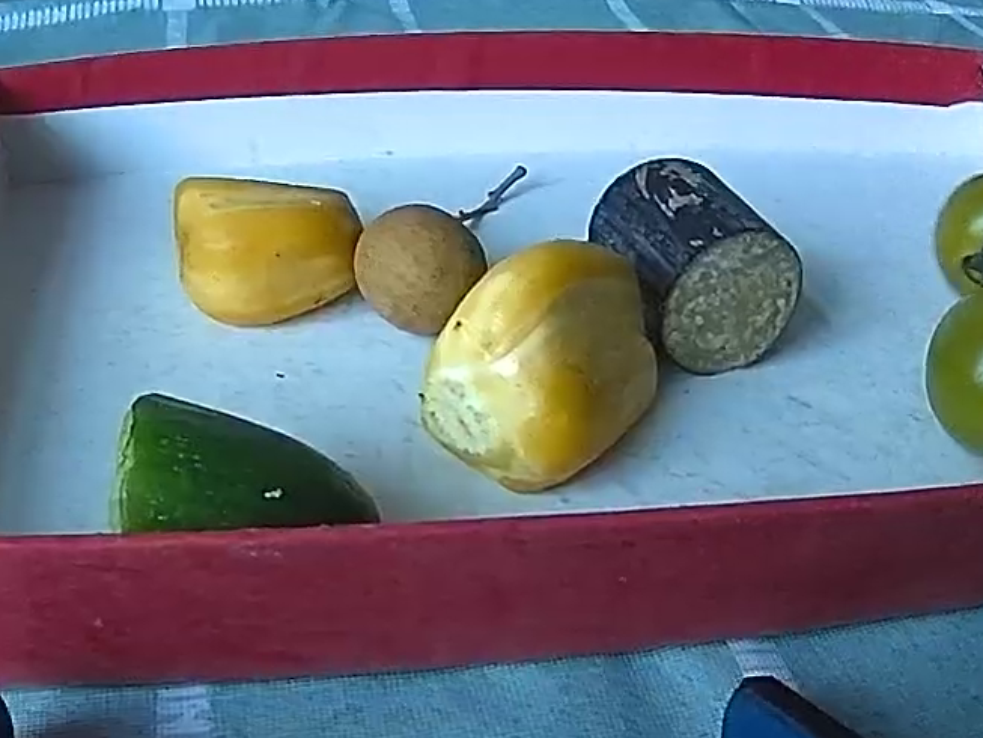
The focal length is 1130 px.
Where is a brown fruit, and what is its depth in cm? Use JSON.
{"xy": [420, 258], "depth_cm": 22.1}
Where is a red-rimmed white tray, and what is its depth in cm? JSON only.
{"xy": [729, 544], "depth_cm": 15.0}
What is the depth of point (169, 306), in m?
0.244
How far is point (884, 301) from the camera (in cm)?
24.9
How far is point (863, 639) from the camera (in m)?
0.169
